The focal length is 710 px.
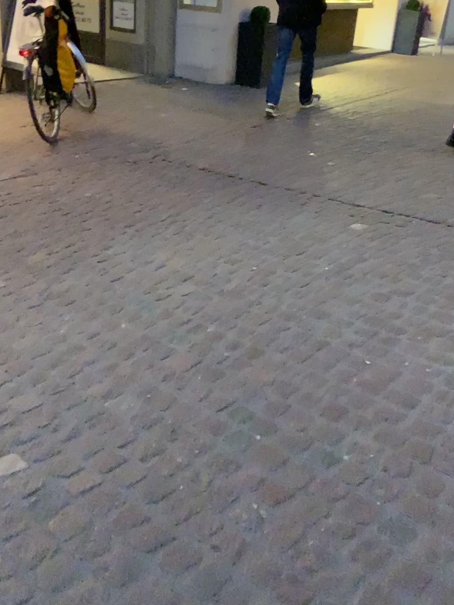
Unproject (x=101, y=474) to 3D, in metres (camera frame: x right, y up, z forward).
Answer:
(-0.34, -0.47, 1.94)

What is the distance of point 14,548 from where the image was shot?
5.52ft

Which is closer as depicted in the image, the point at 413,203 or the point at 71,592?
the point at 71,592

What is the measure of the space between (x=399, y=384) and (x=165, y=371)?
2.63 feet

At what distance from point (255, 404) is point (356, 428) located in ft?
1.06

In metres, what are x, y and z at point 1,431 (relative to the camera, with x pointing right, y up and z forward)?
(-0.67, -0.38, 2.12)

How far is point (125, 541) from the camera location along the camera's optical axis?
1.71 meters

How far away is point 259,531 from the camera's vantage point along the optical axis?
1748 millimetres

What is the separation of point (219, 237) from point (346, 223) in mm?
753

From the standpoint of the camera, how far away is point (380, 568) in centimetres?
165

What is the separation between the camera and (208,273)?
329 cm

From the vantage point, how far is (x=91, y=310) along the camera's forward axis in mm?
2915

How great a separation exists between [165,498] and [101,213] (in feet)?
8.19

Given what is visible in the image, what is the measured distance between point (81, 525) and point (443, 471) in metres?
0.98

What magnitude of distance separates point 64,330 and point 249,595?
1.46 metres

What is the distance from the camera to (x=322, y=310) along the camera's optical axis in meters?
2.94

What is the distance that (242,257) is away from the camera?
348 centimetres

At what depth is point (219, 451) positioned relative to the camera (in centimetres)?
205

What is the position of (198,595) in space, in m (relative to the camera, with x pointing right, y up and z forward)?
(-0.06, -0.64, 1.57)
